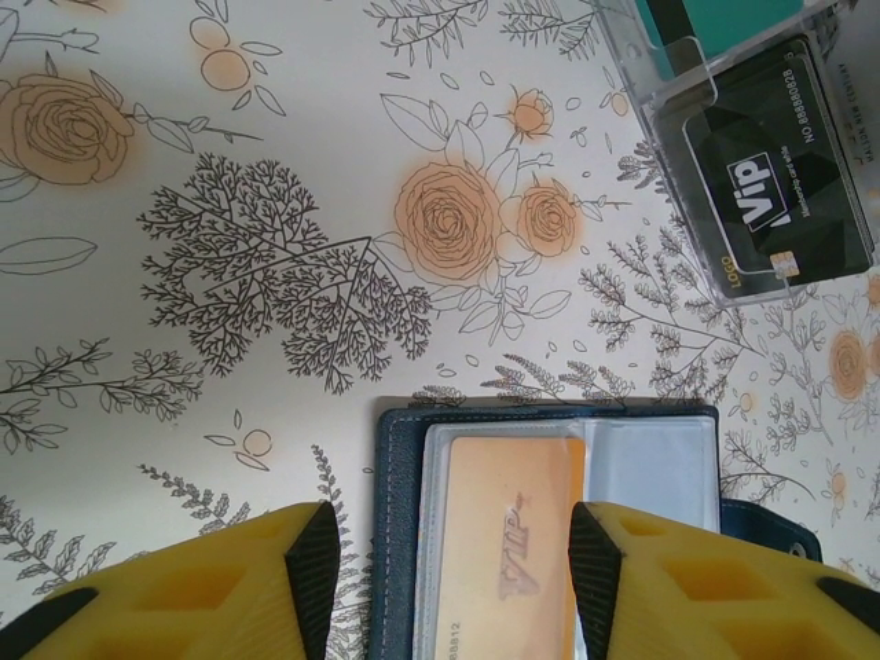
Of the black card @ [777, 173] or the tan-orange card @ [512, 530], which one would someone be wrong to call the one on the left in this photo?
The black card.
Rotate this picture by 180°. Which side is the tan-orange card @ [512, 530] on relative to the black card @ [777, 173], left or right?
Right.
